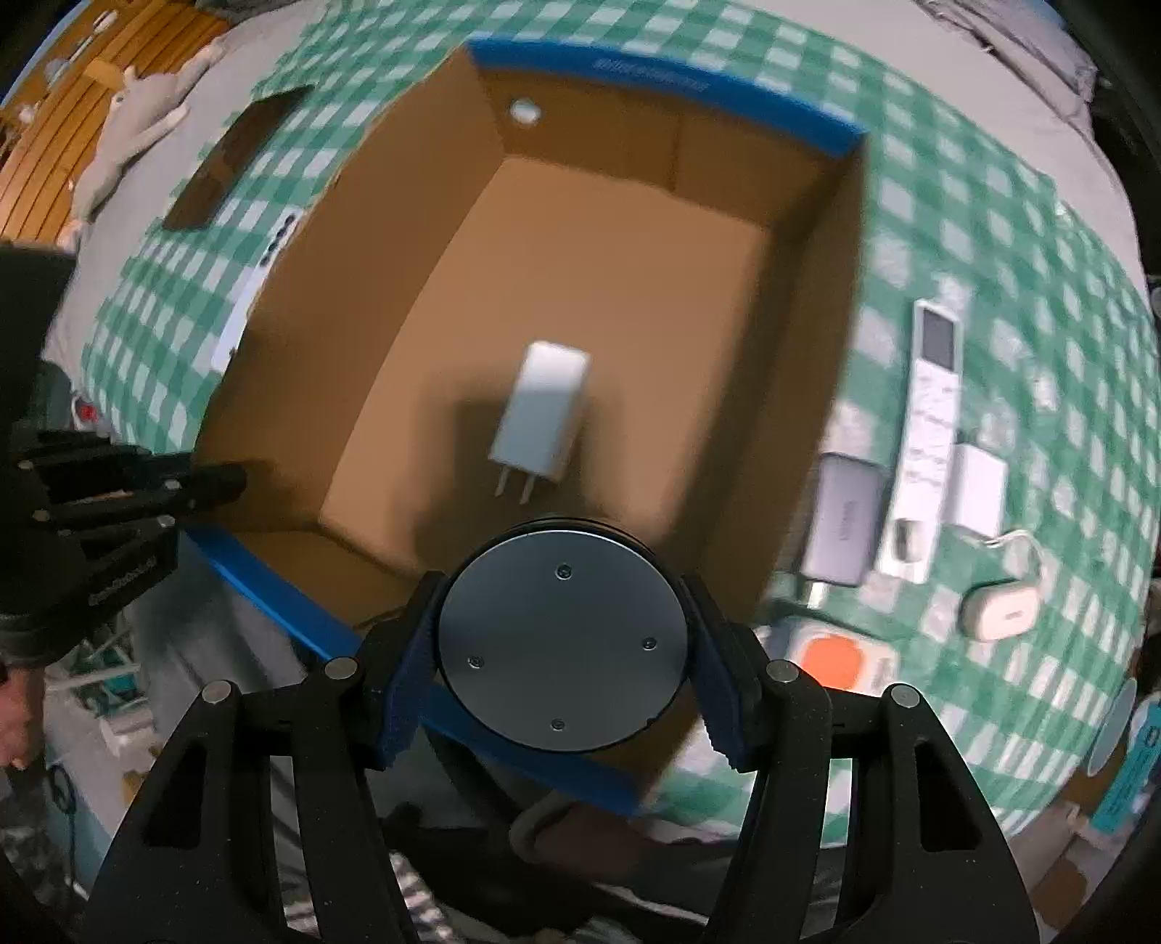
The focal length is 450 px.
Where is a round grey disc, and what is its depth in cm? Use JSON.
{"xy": [562, 639], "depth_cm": 9.7}
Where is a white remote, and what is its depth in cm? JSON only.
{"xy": [924, 436], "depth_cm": 20.5}
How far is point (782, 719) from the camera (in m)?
0.062
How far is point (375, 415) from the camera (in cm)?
25.9
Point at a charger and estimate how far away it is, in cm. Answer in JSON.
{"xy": [540, 416], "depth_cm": 19.7}
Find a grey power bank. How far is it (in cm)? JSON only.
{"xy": [846, 523], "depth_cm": 19.1}
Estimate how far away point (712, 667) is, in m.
0.084
